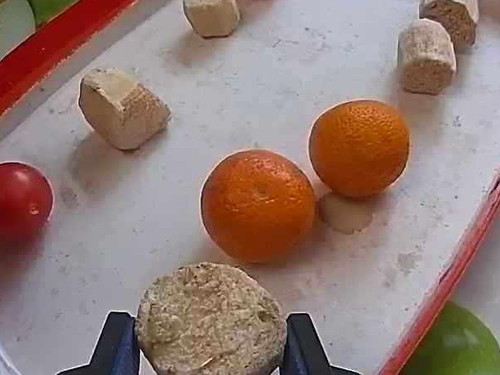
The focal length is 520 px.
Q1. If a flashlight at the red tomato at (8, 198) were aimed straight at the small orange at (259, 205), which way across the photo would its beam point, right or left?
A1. right

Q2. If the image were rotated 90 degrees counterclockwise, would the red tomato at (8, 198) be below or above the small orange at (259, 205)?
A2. below

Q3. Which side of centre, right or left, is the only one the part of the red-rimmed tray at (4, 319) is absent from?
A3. right

